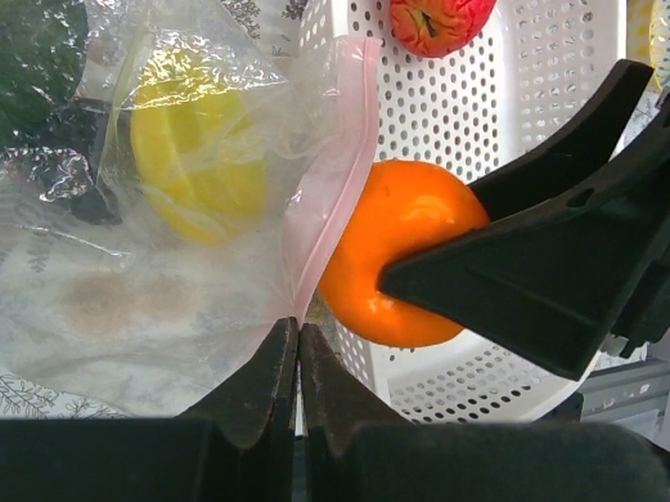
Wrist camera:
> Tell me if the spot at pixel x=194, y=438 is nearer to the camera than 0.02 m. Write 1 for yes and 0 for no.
0
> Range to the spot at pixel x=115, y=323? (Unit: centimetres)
Roughly 29.8 cm.
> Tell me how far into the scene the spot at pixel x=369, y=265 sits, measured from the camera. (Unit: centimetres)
Roughly 20.4 cm.
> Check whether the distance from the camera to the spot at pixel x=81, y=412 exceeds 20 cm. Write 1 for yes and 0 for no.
1
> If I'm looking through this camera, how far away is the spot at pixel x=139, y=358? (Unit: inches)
Roughly 12.3 in.
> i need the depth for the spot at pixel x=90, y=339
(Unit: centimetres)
Roughly 29.1 cm.
